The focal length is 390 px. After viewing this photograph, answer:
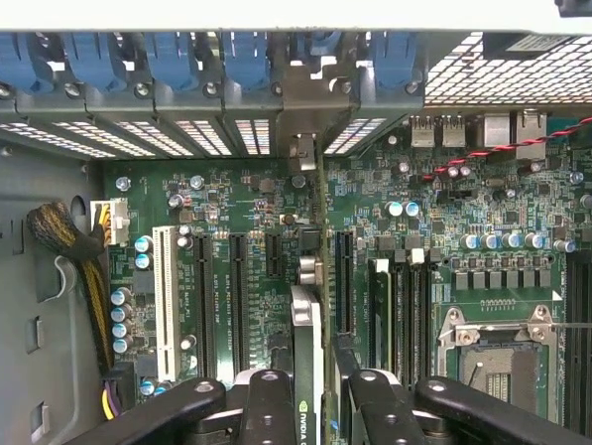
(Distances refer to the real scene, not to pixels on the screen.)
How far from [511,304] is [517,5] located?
7.94 inches

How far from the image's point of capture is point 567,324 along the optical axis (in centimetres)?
22.0

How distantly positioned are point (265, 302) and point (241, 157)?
0.279ft

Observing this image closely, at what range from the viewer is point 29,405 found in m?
0.16

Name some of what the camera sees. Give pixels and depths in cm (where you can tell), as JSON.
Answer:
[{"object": "gpu", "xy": [307, 357]}, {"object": "green motherboard", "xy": [475, 214], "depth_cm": 23.3}]

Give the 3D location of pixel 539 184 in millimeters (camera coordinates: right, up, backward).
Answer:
(148, 23, -235)

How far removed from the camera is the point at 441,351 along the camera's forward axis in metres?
0.23

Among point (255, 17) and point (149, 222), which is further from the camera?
point (149, 222)

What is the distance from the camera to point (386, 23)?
3.06 inches

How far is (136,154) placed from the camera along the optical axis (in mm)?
203

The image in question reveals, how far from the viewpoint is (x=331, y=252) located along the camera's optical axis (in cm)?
22.7

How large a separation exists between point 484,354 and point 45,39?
0.848 ft

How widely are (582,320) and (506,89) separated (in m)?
0.16

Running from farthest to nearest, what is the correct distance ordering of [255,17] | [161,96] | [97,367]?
[97,367]
[161,96]
[255,17]

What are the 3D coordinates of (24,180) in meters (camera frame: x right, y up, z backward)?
(-0.113, 0.017, -0.160)

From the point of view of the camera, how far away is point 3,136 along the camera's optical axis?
139 mm

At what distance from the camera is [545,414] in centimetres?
23.9

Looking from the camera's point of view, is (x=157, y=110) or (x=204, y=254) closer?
(x=157, y=110)
